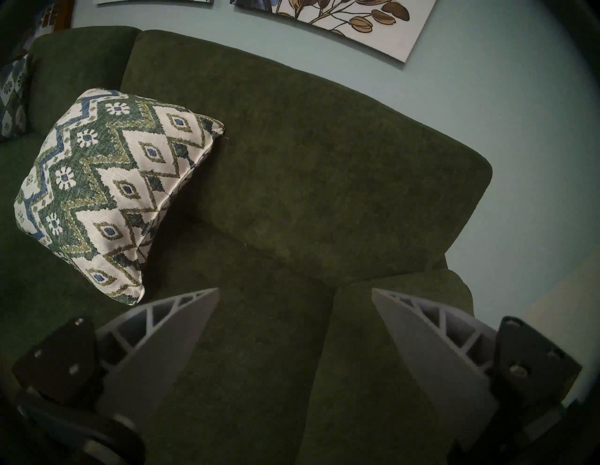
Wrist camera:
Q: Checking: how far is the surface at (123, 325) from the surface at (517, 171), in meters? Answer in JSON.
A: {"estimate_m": 1.051}
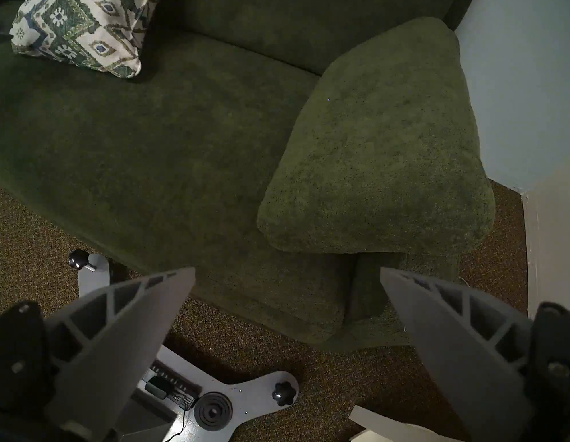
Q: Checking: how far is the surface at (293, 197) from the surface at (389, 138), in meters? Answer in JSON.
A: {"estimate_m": 0.136}
